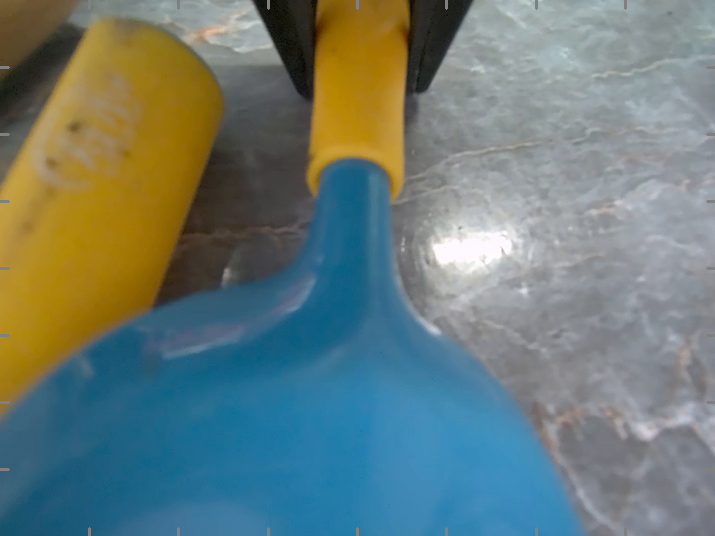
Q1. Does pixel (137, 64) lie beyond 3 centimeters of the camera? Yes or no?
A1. yes

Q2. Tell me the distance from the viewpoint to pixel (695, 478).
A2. approximately 6.1 centimeters

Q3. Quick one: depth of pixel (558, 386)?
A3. approximately 6.6 centimeters

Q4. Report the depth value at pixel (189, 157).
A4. approximately 6.7 centimeters

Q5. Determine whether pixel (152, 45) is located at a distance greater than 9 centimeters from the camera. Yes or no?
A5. no

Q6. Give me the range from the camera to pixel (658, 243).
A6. approximately 8.1 centimeters

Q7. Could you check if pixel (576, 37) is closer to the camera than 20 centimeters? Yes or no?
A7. yes

